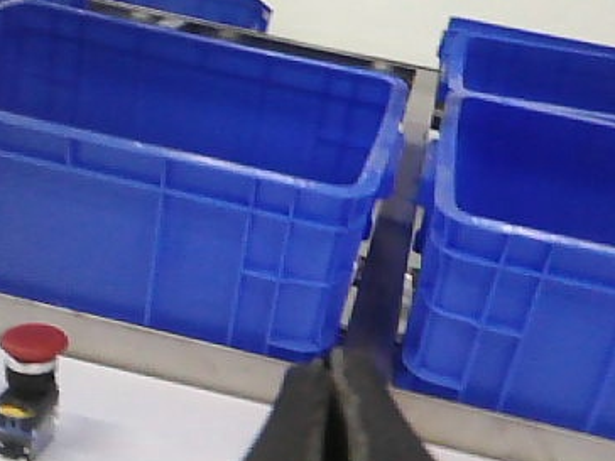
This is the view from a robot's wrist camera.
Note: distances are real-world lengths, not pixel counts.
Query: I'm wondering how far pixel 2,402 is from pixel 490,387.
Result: 12.8 inches
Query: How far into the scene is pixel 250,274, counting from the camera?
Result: 23.3 inches
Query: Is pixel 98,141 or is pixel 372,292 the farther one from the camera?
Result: pixel 372,292
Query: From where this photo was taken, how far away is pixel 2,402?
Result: 19.6 inches
